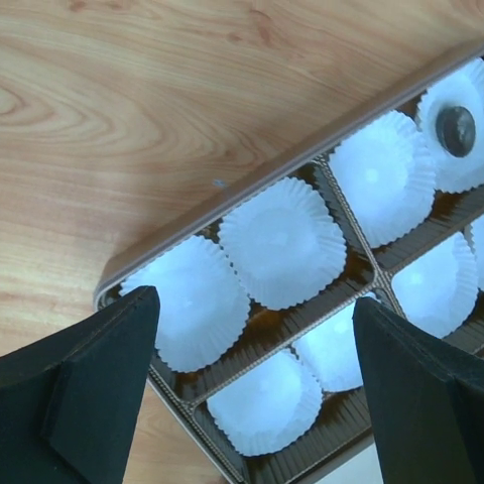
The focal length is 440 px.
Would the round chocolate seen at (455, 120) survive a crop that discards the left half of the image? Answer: Yes.
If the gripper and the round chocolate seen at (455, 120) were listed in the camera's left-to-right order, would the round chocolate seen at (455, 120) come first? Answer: No.
